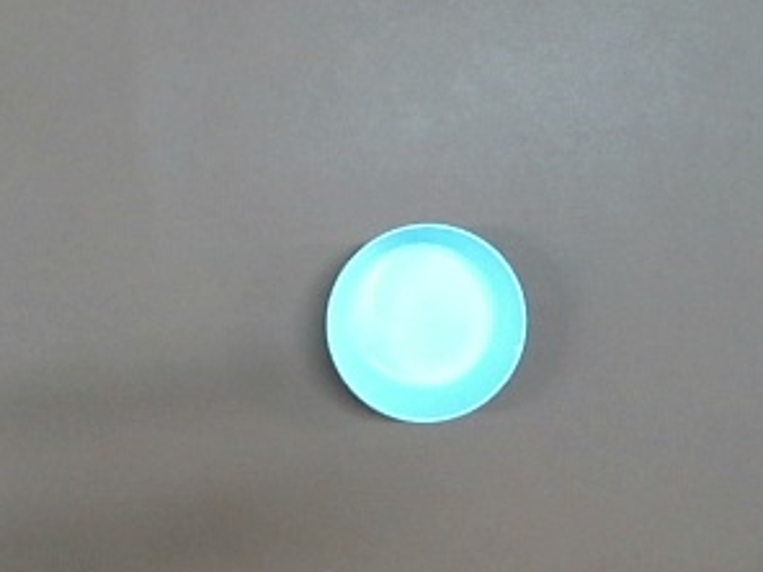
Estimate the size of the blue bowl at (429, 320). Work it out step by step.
Real span ~ 12.2 cm
Opposite edges: (426, 225), (426, 421)
Span in pixels = 421 - 225 = 196 px
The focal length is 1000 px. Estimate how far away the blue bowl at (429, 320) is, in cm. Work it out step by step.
Depth = focal length * real span / span in pixels = 1000 * 12.2 / 196 = 62.2 cm
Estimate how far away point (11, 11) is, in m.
0.61
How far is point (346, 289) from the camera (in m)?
0.61
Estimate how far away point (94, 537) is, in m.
0.67
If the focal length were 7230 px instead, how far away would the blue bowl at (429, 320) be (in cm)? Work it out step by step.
Depth = focal length * real span / span in pixels = 7230 * 12.2 / 196 = 450.0 cm
